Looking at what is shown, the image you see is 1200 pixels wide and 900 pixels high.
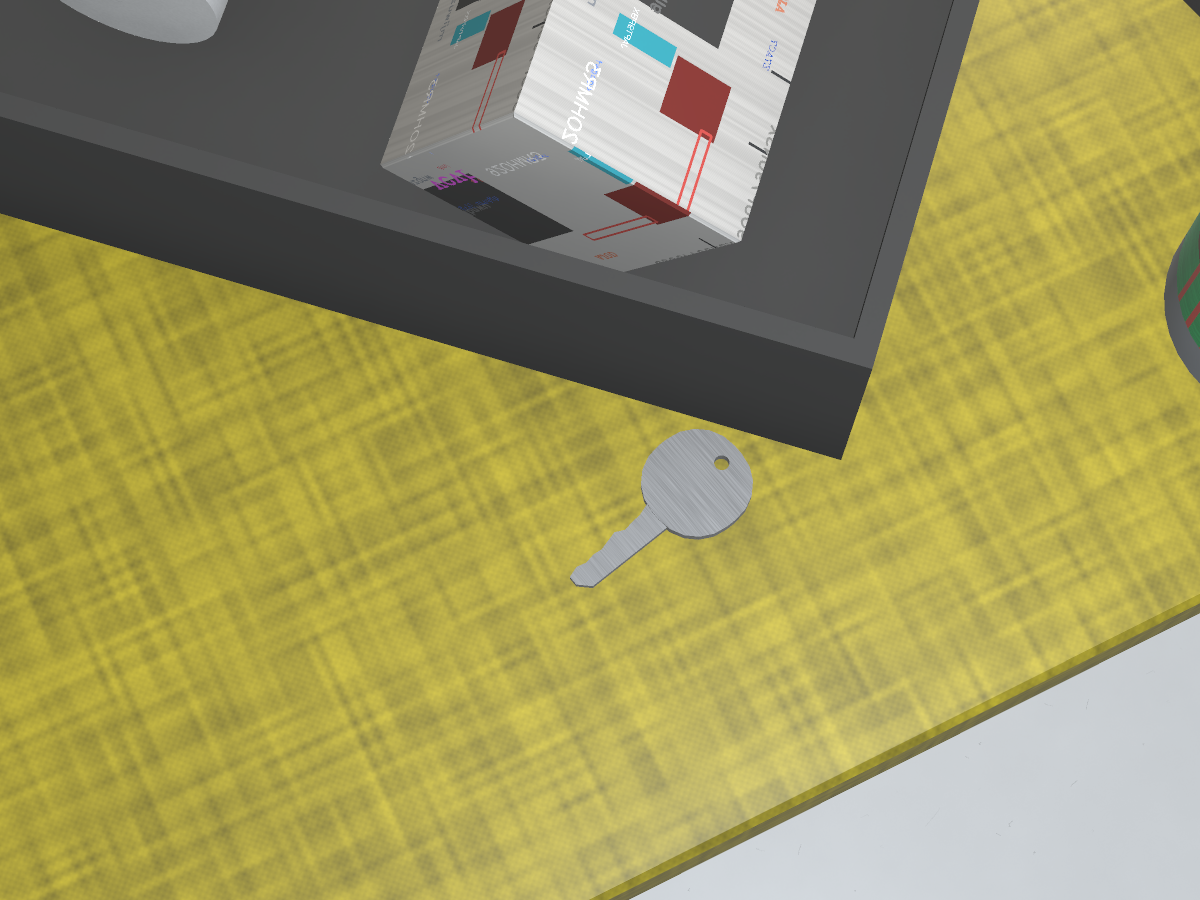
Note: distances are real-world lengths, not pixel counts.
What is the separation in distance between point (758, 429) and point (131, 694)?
0.174 metres

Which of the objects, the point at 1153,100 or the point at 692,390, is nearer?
the point at 692,390

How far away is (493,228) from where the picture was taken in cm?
63.4

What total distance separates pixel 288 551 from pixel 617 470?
0.088 meters

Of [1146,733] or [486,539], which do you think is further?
[1146,733]

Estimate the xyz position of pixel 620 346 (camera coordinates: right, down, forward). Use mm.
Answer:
(5, -26, 586)

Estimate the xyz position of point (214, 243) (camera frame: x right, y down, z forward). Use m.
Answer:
(-0.099, -0.053, 0.607)

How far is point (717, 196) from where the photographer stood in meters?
0.571

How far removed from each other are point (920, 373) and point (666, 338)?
88 millimetres

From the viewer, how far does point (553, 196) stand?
0.581 metres

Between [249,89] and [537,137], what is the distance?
12.8 centimetres

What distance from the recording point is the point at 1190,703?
130.3 cm

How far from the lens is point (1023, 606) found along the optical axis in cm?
60.8

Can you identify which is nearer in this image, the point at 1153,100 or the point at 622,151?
the point at 622,151

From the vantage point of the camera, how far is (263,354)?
2.058ft

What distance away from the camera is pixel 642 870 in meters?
0.589

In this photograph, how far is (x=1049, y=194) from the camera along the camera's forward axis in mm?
640
